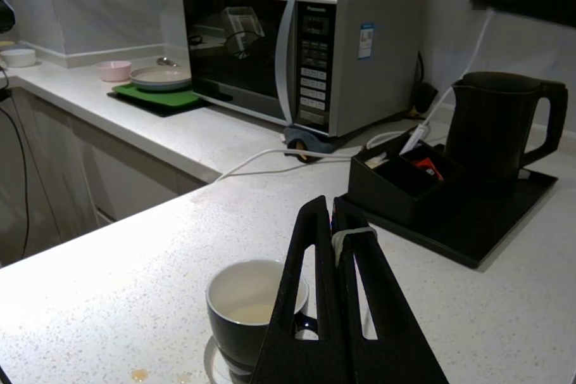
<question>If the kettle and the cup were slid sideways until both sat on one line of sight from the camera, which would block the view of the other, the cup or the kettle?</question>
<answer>the cup</answer>
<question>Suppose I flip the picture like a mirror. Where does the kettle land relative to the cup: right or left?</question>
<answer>left</answer>
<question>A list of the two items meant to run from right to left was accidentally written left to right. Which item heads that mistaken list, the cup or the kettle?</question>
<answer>the cup</answer>
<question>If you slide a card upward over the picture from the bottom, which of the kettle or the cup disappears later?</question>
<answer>the kettle</answer>
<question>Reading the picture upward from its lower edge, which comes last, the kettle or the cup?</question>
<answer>the kettle</answer>
